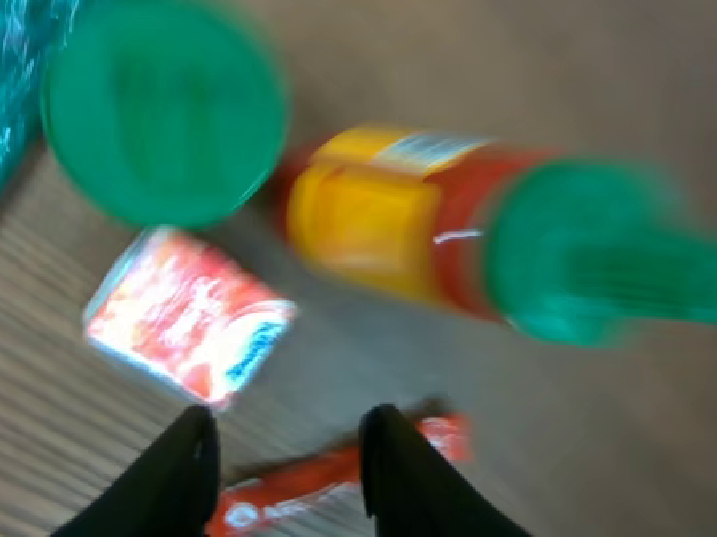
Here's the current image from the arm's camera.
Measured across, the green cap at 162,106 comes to 2.5 inches.
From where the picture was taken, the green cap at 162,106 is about 5.5 inches away.
